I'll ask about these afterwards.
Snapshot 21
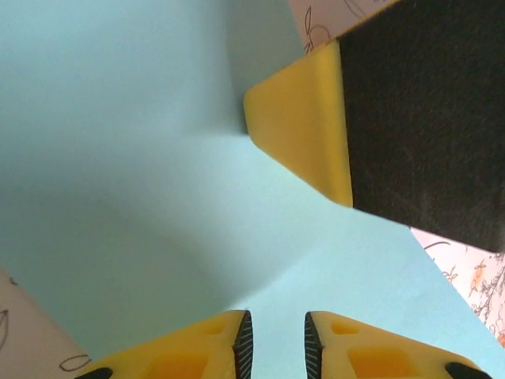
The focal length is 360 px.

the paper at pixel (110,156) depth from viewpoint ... 9 centimetres
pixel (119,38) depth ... 8 centimetres
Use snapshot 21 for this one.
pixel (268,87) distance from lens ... 9 centimetres
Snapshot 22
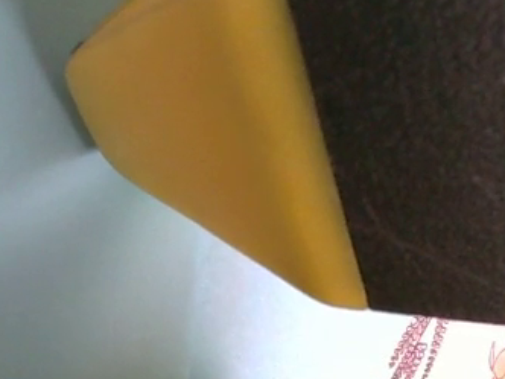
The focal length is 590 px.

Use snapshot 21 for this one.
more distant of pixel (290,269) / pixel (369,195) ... pixel (290,269)
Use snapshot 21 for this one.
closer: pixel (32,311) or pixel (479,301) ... pixel (32,311)
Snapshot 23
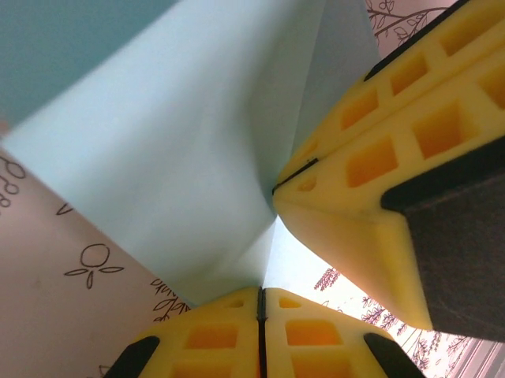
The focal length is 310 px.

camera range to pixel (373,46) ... 10 centimetres
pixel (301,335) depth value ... 7 centimetres
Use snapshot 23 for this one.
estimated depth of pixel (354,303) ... 12 centimetres
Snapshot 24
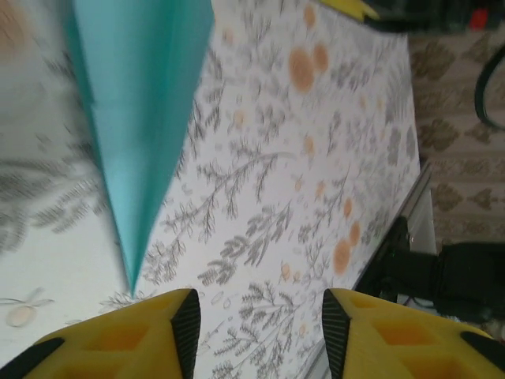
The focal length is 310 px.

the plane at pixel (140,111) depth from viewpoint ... 16 centimetres
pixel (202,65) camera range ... 19 centimetres
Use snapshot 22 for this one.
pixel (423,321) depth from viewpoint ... 13 centimetres
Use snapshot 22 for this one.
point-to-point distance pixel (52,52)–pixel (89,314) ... 3 centimetres
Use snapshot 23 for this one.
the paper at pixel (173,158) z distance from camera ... 7 centimetres
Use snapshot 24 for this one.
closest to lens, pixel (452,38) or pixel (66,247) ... pixel (66,247)
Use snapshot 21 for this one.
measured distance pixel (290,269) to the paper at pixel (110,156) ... 7 centimetres
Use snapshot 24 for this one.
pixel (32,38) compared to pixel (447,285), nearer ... pixel (32,38)
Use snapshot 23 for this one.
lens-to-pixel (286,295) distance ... 8 centimetres
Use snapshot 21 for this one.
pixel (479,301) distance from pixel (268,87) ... 22 centimetres
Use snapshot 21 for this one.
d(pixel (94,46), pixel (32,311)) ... 6 centimetres
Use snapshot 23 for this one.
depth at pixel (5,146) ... 6 centimetres
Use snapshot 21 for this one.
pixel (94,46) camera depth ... 8 centimetres
